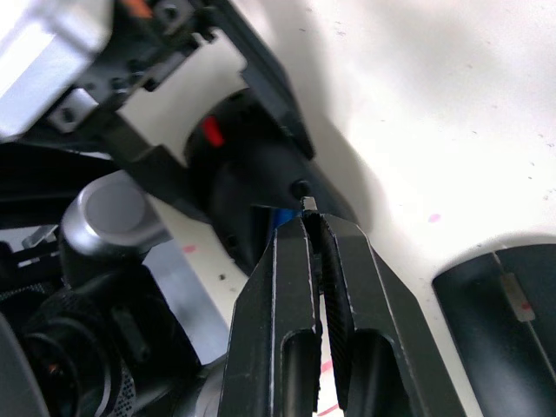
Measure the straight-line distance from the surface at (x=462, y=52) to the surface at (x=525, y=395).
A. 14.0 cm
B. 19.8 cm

A

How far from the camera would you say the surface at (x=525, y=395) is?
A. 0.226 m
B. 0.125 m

B

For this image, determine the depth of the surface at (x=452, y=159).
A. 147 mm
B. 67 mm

A

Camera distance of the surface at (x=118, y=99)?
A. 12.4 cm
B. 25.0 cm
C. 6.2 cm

A

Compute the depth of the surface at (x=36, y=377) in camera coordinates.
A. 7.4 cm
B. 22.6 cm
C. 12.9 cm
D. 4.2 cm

B

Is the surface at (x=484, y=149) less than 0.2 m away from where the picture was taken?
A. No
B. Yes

B

